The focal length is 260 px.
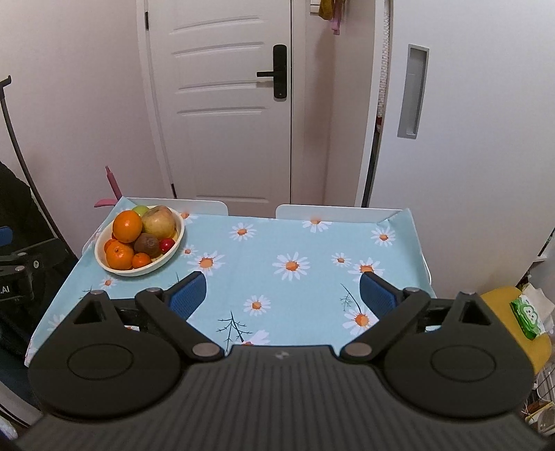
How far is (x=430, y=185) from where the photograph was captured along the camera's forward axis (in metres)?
0.54

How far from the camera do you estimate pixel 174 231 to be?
50.4 cm

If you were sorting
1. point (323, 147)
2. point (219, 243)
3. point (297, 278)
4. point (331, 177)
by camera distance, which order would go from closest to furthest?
point (297, 278)
point (219, 243)
point (331, 177)
point (323, 147)

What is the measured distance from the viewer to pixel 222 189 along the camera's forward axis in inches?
61.79

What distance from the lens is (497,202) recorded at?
543mm

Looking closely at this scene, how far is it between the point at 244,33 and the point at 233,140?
1.928ft

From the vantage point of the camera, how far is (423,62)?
1.267ft

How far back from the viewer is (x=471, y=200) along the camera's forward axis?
21.78 inches

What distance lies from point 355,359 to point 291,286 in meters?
0.37

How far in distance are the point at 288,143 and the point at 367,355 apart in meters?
1.36

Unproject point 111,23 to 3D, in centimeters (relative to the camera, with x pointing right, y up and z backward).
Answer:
(-79.8, 90.0, -76.9)

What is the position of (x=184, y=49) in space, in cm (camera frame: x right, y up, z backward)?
(-49.4, 84.4, -107.3)

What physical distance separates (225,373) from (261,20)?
52.21 inches

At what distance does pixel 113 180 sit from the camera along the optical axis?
0.65m

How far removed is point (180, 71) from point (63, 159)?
75.4 cm

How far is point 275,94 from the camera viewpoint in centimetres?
118.3

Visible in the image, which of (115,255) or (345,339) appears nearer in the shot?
(345,339)

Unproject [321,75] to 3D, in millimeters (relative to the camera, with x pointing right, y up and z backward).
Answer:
(195, 663, -1117)

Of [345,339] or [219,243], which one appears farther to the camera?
[219,243]

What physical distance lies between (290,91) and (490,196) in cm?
100.0

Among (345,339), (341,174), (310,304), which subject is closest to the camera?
(345,339)

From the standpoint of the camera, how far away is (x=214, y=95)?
122.3cm

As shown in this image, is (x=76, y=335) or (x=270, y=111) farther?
(x=270, y=111)
